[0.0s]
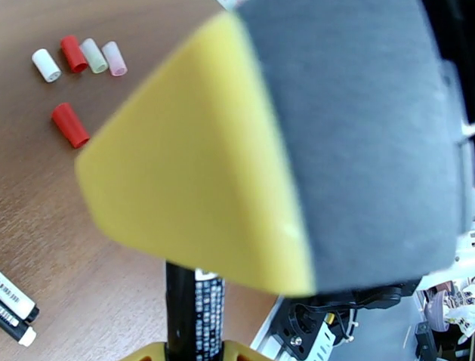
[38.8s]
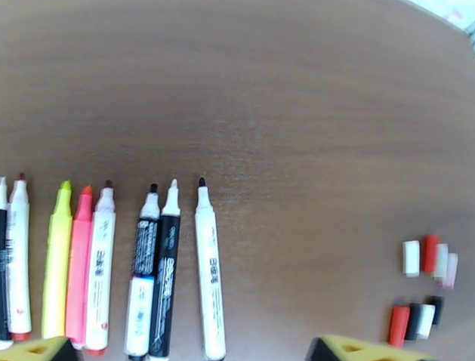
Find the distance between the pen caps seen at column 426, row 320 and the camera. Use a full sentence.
The distance from the camera to the pen caps seen at column 426, row 320 is 25.7 centimetres.
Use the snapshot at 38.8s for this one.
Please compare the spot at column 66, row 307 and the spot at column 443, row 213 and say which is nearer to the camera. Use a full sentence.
Of the spot at column 66, row 307 and the spot at column 443, row 213, the camera is closer to the spot at column 66, row 307.
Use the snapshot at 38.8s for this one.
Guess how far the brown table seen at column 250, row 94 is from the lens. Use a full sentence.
Seen from the camera, the brown table seen at column 250, row 94 lies at a depth of 27.3 centimetres.
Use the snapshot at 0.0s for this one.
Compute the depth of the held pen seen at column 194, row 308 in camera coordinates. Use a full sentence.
The held pen seen at column 194, row 308 has a depth from the camera of 7.0 centimetres.
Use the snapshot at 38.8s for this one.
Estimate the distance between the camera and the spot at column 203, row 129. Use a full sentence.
The image puts the spot at column 203, row 129 at a depth of 25.5 centimetres.
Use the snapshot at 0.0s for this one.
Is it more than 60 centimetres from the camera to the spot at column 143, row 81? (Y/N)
N
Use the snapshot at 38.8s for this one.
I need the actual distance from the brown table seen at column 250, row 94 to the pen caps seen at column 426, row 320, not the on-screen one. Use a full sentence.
As the crow flies, the brown table seen at column 250, row 94 to the pen caps seen at column 426, row 320 is 28.6 centimetres.
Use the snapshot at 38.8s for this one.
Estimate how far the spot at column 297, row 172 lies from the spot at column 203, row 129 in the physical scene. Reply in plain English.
Straight-line distance, the spot at column 203, row 129 to the spot at column 297, row 172: 8.5 centimetres.
